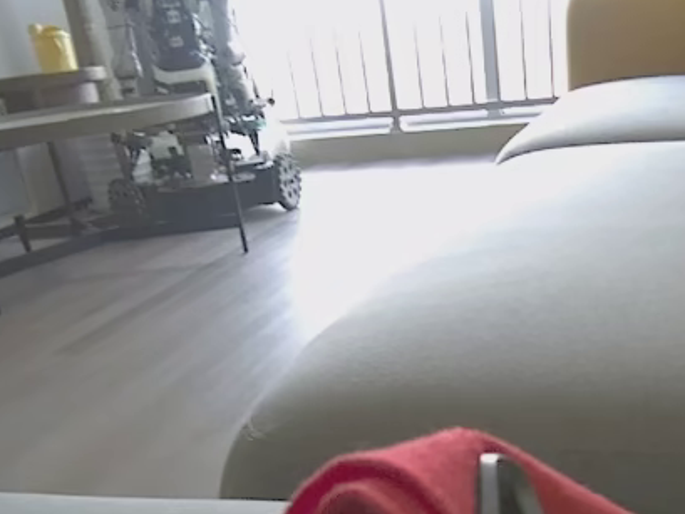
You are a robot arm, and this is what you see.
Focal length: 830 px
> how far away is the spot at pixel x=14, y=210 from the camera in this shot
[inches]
roughly 107.3 in
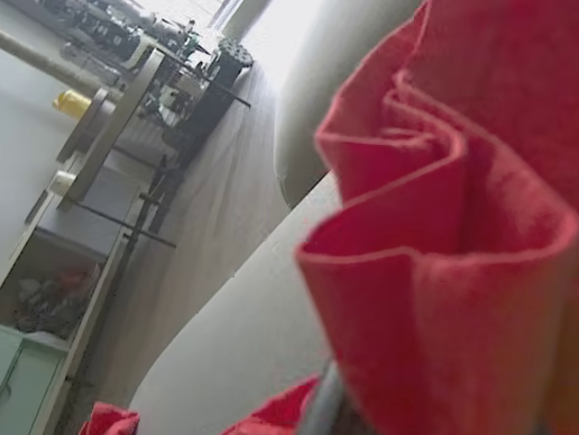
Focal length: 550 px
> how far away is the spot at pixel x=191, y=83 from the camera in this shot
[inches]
roughly 112.3 in
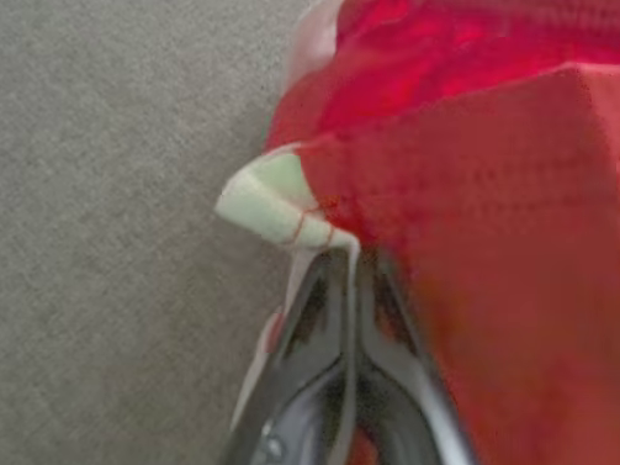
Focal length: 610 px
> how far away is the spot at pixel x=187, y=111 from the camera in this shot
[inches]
roughly 5.9 in
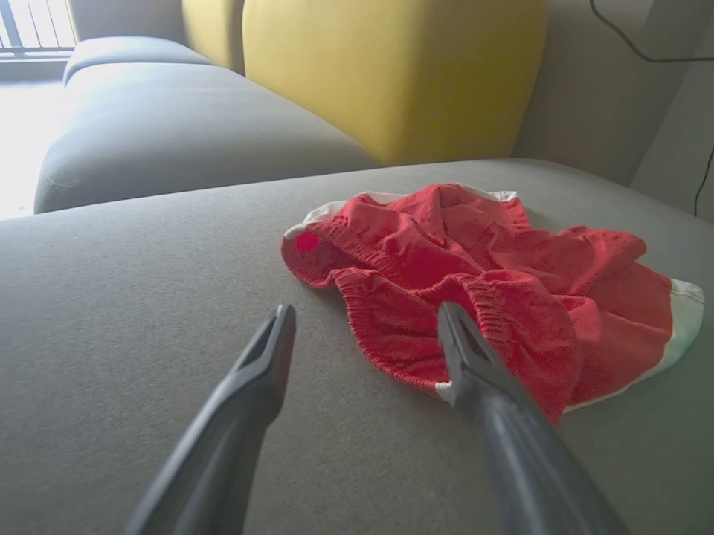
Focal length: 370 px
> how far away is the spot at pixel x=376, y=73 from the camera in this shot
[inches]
roughly 27.8 in
